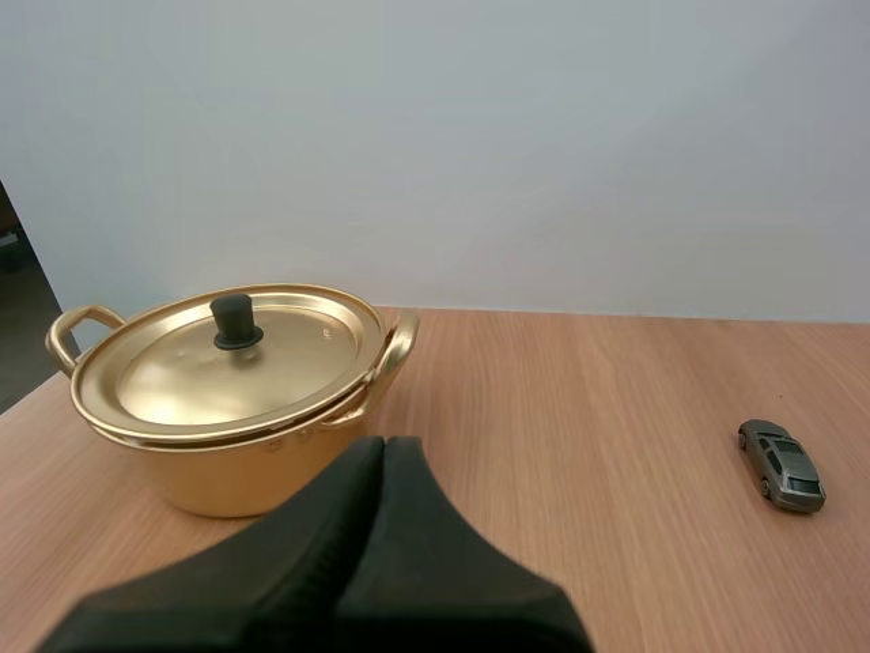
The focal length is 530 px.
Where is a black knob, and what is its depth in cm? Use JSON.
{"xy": [231, 309], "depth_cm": 29.1}
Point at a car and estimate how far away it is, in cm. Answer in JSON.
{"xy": [786, 472], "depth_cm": 28.0}
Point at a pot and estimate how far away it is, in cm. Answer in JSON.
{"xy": [237, 391], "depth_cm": 26.4}
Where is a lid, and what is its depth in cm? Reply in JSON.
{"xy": [237, 361], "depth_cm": 28.6}
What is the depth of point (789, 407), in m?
0.36
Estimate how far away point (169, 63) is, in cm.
42.2
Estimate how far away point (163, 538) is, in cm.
27.6
